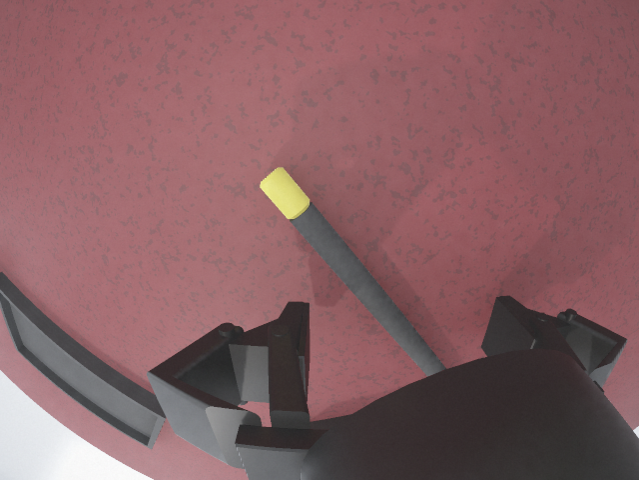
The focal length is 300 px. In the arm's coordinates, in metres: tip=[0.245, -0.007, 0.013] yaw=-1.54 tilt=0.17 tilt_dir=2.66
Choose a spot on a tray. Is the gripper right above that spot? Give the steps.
Tray: at (74, 374)
Where the gripper would land: (405, 328)
Gap right in the picture ~ -0.241 m
Gap up in the picture ~ -0.109 m
Picture right, in the arm's axes = (cos(yaw), sin(yaw)) = (cos(-1.54), sin(-1.54)) = (0.031, -1.000)
Picture up, in the arm's axes = (-sin(yaw), cos(yaw)) = (1.000, 0.031)
Move = gap right * picture right + gap up * picture up = -0.241 * (0.031, -1.000) + (-0.109) * (1.000, 0.031) = (-0.116, 0.238) m
New position = tip + move = (0.245, -0.007) + (-0.116, 0.238) = (0.129, 0.231) m
Distance to move = sqrt((-0.116)**2 + 0.238**2) = 0.265 m
Lined up (within 0.02 m)? 0.265 >= 0.02, so no
